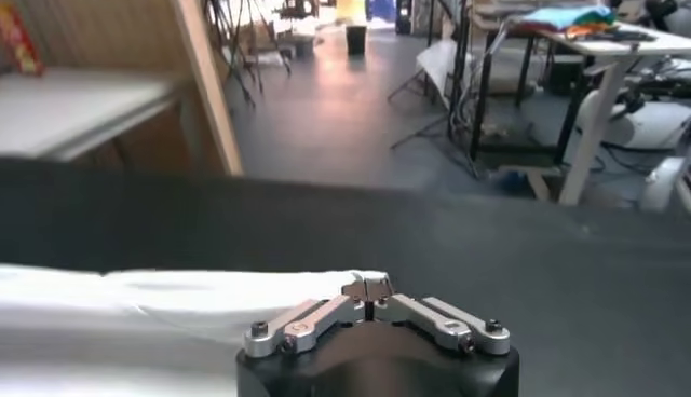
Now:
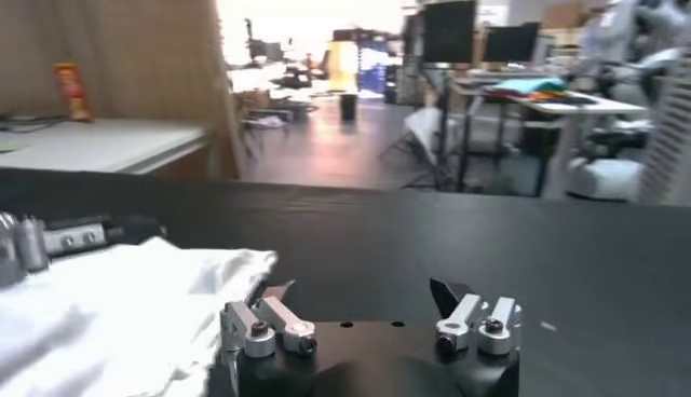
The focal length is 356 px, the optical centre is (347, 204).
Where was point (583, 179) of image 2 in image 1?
[619, 129]
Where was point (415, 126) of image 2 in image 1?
[427, 65]
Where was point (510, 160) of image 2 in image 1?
[534, 102]
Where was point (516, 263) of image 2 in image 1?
[552, 343]
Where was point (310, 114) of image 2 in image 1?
[315, 50]
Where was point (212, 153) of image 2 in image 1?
[183, 112]
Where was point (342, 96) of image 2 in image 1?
[350, 28]
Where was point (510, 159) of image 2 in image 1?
[534, 100]
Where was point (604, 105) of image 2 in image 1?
[659, 42]
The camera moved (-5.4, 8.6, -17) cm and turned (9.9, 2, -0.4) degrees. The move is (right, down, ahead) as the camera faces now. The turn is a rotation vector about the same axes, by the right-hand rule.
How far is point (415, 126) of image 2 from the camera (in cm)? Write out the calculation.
Match in image 1: (427, 65)
Lens distortion: small
Corrected for the turn = (427, 65) rotated by (-9.9, -2, 0.4) degrees = (411, 133)
Disparity in y = 133 - 126 = 7 px, too small to triangulate
Estimated depth: about 318.6 cm
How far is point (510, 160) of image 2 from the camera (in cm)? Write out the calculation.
Match in image 1: (534, 102)
Lens distortion: small
Corrected for the turn = (534, 102) rotated by (-9.9, -2, 0.4) degrees = (513, 168)
Disparity in y = 168 - 160 = 8 px, too small to triangulate
Estimated depth: about 332.8 cm
